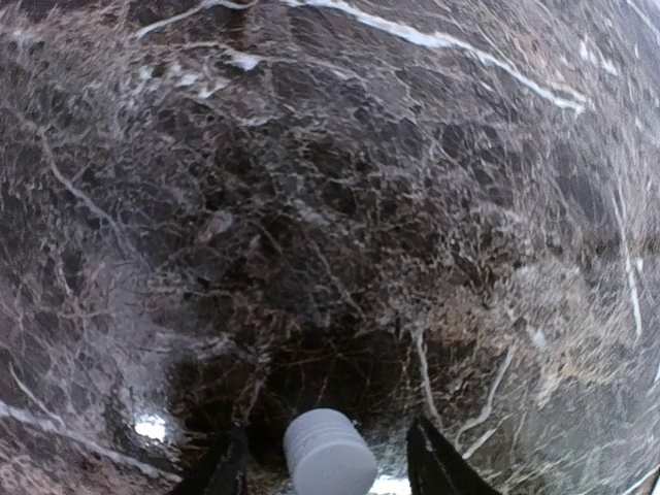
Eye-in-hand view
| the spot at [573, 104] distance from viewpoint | 137 millimetres |
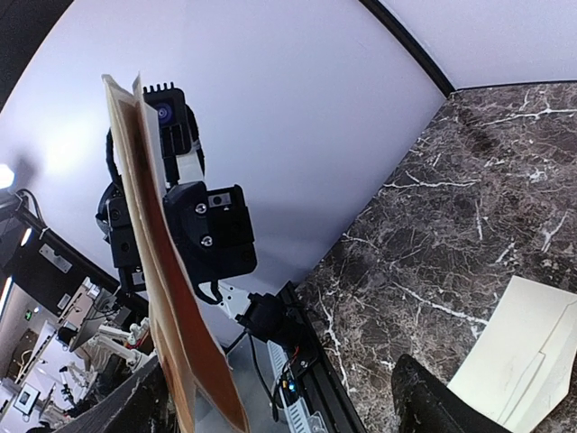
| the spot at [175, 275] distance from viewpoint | 78 millimetres |
